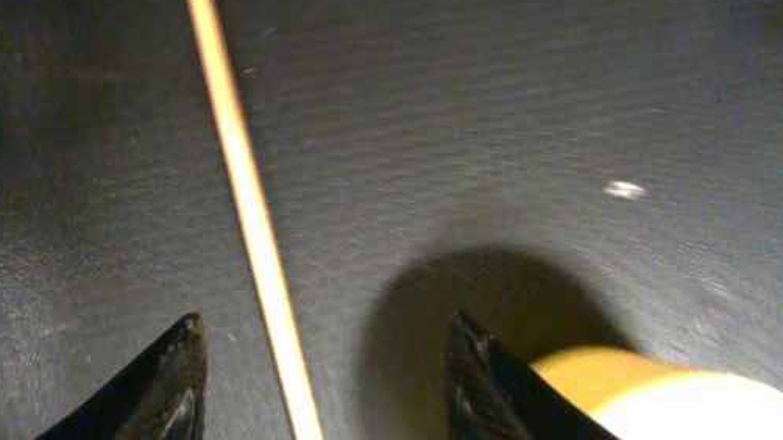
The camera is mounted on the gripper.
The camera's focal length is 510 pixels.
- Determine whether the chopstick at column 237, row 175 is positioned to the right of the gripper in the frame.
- No
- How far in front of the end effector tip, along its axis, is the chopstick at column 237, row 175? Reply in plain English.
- Along the gripper's pointing direction, the chopstick at column 237, row 175 lies ahead of the fingertips by 6.4 cm.
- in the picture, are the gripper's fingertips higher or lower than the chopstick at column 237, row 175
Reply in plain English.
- The gripper's fingertips are lower in the picture.
